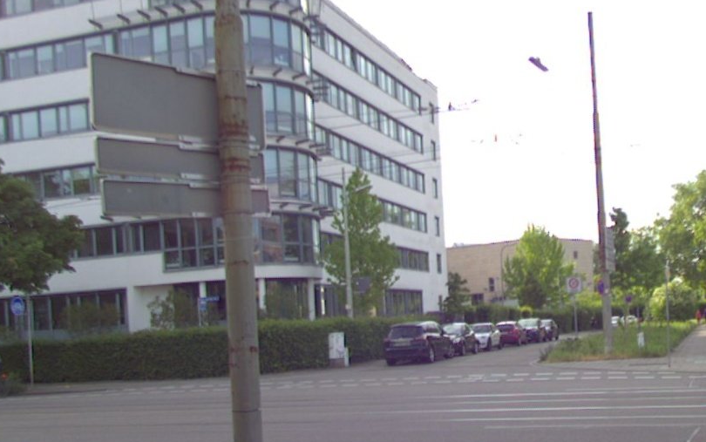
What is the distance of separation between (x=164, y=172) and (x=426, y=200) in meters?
62.6

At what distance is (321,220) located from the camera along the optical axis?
4624 centimetres

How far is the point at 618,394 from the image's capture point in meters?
17.8

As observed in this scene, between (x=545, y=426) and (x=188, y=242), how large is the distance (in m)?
38.0

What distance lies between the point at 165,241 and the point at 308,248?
24.0ft

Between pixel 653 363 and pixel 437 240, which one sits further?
pixel 437 240

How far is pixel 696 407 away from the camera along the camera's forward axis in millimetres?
14524

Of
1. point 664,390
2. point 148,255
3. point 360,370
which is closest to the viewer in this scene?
point 664,390

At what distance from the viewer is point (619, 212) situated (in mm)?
38985

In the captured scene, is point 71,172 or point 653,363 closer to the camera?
point 653,363

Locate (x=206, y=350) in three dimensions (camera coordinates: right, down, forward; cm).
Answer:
(-538, 470, 3232)

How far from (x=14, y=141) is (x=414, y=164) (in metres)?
31.4

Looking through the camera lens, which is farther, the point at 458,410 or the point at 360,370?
the point at 360,370

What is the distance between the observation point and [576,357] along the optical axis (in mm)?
29769

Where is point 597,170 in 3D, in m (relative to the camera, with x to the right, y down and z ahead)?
(8.60, -1.72, 30.33)

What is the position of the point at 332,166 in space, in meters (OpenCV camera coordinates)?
(-1.15, -3.17, 54.27)

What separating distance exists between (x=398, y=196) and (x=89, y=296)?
88.8 feet

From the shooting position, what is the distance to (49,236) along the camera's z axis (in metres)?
34.3

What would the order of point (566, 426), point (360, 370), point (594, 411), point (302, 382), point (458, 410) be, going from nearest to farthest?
point (566, 426), point (594, 411), point (458, 410), point (302, 382), point (360, 370)

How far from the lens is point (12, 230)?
3811 centimetres

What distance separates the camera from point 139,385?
32.5 m

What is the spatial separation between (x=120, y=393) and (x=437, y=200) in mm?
47961

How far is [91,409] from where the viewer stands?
23544 mm
